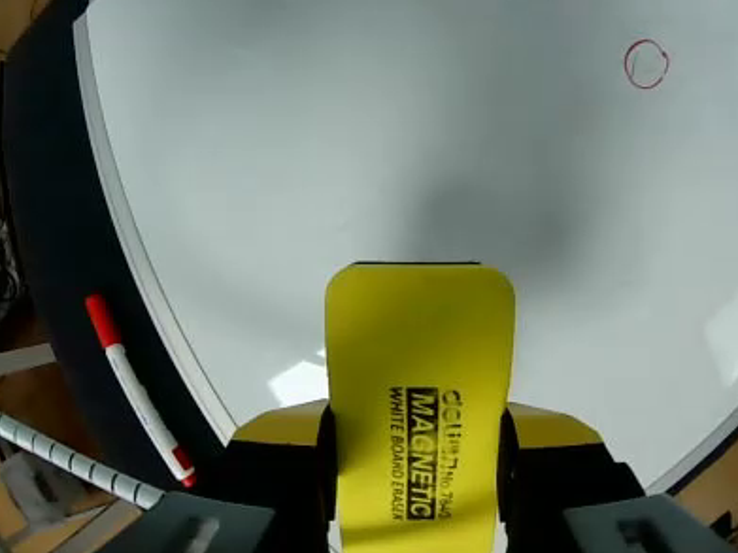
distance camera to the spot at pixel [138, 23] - 22.3 cm
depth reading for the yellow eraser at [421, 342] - 9.5 cm
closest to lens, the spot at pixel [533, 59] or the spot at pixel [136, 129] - The spot at pixel [533, 59]
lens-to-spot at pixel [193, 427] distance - 23.3 cm
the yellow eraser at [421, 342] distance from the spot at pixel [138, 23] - 31.1 cm
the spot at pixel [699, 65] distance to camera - 17.9 cm
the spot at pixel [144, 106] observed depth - 22.4 cm
